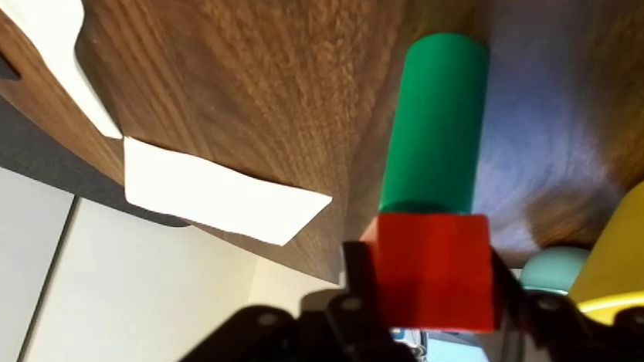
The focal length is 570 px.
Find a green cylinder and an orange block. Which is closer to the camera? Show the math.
Green cylinder: pixel (430, 172), depth ≈ 16.7 cm
Orange block: pixel (430, 248), depth ≈ 14.4 cm
Compare the depths: 14.4 < 16.7
Closer: orange block
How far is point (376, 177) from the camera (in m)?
0.307
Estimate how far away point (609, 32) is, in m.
0.172
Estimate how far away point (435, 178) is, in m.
0.166
